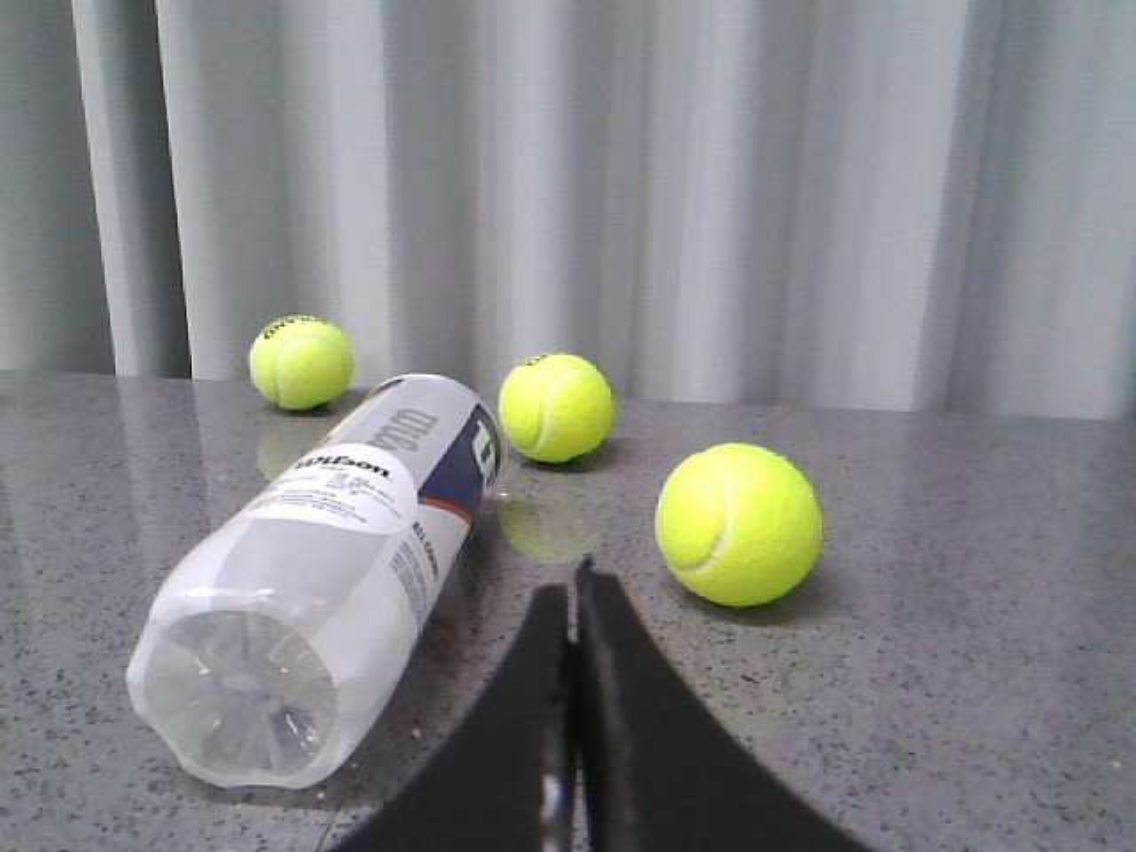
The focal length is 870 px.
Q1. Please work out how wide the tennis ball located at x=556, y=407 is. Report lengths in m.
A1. 0.068

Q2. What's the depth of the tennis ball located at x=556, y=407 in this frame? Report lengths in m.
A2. 0.490

